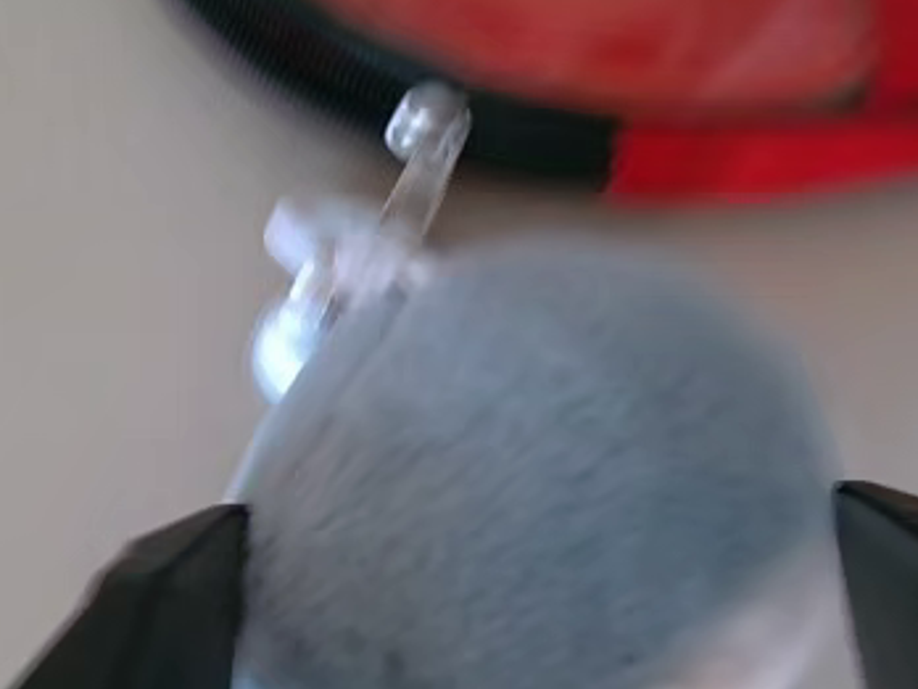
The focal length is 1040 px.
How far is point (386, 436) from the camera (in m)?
0.129
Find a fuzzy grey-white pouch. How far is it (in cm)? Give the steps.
Pixel: (536, 481)
Endpoints: (250, 565), (815, 611)
Span in the image = sqrt((815 - 250)^2 + (611 - 565)^2) = 567 px
Real span: about 6.7 cm
Depth = focal length * real span / span in the image = 1040 * 6.7 / 567 = 12.3 cm
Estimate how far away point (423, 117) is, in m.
0.209
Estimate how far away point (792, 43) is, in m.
0.239
